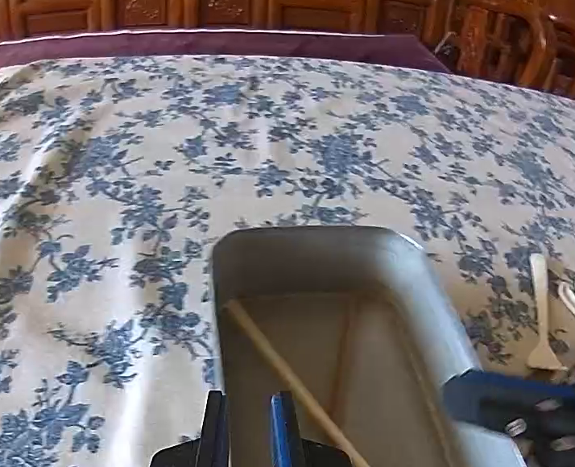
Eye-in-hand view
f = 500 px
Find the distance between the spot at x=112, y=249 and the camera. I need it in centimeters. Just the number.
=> 33.2
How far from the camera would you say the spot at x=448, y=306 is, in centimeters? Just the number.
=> 24.7
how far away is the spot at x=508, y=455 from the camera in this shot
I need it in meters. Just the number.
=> 0.184
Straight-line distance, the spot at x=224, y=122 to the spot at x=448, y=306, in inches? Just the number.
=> 13.1
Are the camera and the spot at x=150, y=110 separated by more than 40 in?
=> no
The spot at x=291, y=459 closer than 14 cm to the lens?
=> yes
